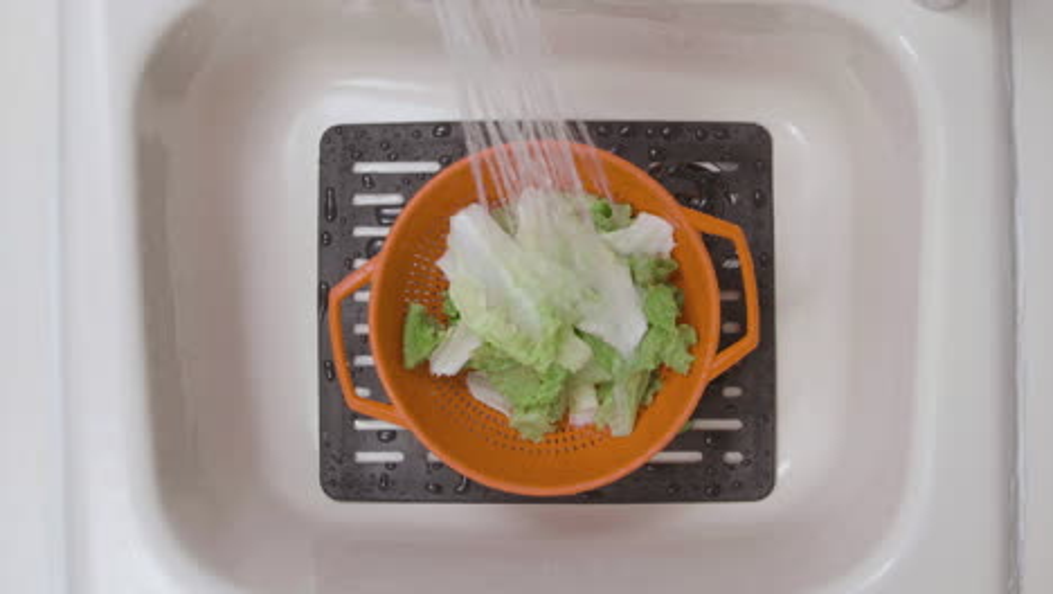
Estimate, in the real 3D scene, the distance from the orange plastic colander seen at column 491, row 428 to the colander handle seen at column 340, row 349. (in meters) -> 0.119 meters
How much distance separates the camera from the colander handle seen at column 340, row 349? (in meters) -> 0.788 meters
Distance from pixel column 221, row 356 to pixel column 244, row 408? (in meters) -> 0.038 meters
